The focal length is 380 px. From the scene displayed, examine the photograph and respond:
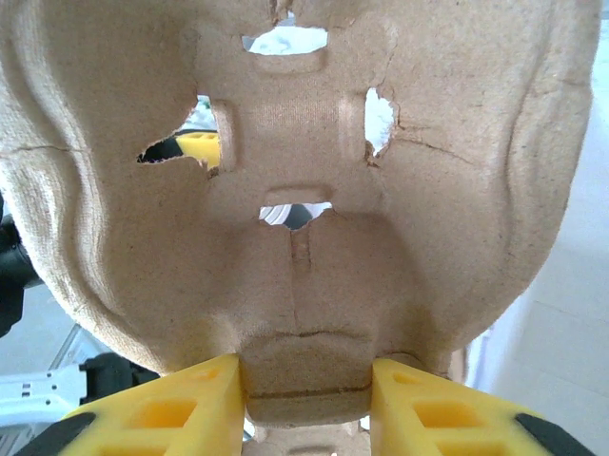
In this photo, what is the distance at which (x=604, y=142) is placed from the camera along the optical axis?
43.3cm

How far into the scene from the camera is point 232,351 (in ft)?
0.29

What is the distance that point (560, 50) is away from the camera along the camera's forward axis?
6.4 centimetres

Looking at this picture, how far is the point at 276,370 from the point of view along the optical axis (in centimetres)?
8.6

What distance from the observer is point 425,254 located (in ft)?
0.31

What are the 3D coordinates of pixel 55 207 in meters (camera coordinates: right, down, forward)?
(-0.046, -0.004, 0.069)

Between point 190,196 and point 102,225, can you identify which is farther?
point 190,196

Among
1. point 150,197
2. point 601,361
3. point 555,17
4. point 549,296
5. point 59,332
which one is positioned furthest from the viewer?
point 59,332

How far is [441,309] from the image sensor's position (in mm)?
90

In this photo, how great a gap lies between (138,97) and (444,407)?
8.8cm

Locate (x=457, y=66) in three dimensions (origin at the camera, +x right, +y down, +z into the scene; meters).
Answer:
(0.031, -0.033, 0.075)

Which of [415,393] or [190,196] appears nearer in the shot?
[415,393]

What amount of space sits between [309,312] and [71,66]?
0.07m

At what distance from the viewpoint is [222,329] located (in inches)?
3.51

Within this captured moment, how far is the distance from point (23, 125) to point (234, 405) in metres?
0.07

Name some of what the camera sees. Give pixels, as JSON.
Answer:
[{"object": "moulded brown pulp cup carrier", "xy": [304, 190]}]

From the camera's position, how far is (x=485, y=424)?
62 mm
